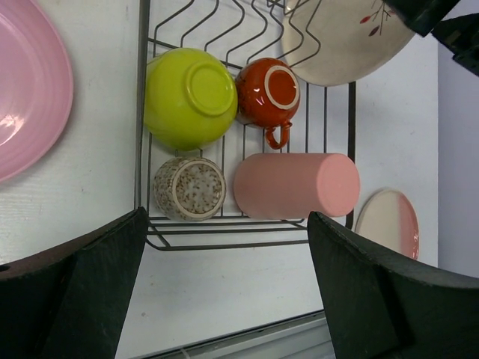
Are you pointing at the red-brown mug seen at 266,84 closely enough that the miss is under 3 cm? no
